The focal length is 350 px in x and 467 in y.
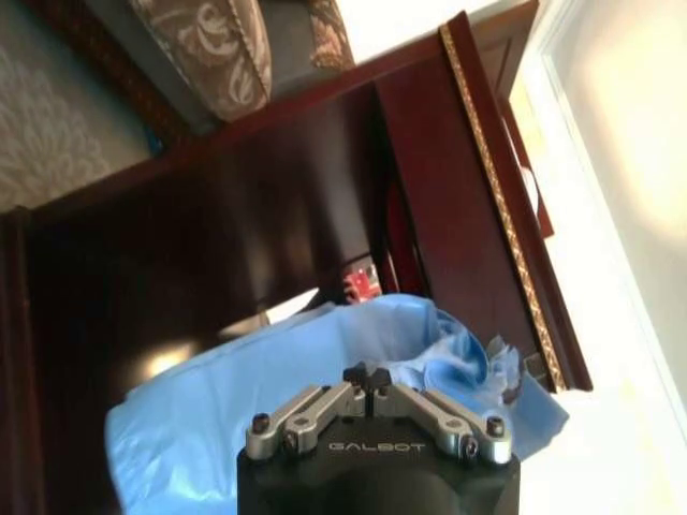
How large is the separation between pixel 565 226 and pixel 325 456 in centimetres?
316.7

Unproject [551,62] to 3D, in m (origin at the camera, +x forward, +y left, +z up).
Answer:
(2.938, -1.715, 1.256)

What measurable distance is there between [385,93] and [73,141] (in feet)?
2.42

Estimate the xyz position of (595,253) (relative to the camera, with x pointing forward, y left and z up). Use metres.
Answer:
(2.673, -1.901, 0.039)

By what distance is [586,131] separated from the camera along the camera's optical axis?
2.72m

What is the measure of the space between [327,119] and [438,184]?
0.21 m

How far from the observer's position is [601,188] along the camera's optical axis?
2.67 meters

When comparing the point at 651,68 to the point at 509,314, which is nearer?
the point at 509,314

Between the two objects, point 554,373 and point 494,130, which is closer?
point 554,373

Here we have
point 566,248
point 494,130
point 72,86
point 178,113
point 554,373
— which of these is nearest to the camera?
point 554,373

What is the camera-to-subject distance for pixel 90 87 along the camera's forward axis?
907mm

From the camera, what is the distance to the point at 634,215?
241.1cm

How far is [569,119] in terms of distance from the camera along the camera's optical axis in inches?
112.13

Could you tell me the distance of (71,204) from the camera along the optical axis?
1.825 ft

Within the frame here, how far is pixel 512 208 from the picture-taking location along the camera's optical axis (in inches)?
20.59

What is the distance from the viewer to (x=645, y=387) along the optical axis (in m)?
2.40

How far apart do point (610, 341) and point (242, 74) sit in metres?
2.86

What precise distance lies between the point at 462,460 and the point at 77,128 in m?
1.03

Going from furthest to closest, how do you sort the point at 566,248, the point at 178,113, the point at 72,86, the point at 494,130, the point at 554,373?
the point at 566,248
the point at 178,113
the point at 72,86
the point at 494,130
the point at 554,373

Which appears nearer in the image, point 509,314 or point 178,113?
point 509,314

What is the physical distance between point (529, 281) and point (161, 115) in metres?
1.01

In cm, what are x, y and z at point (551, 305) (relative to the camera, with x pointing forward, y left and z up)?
(48.6, -28.4, -4.7)

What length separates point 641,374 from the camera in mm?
2435
